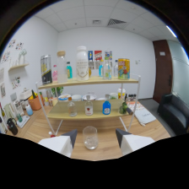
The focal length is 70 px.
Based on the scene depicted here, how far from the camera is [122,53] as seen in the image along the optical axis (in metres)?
1.843

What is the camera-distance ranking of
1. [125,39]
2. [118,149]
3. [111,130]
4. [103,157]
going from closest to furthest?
[103,157]
[118,149]
[111,130]
[125,39]

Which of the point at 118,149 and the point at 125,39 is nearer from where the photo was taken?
the point at 118,149

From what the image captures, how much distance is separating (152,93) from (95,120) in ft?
9.744

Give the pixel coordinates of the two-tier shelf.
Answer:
(88, 83)

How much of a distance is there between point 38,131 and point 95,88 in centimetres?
190.6

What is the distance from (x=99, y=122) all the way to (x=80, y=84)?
35.3 centimetres

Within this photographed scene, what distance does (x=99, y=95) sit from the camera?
2.260 m

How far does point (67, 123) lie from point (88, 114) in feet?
0.895

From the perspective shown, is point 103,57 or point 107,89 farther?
point 107,89

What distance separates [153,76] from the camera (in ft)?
6.863

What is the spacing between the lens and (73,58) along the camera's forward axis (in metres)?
1.847

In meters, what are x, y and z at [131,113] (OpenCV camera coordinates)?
(0.157, 0.079, 0.282)

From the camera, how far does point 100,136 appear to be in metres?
0.398

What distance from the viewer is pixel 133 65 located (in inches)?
77.54

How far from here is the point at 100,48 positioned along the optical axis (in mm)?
1785

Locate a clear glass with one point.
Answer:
(90, 138)

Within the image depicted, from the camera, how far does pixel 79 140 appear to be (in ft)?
1.213

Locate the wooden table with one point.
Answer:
(105,149)

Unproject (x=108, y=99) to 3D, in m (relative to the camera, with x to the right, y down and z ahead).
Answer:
(0.064, 0.019, 0.339)
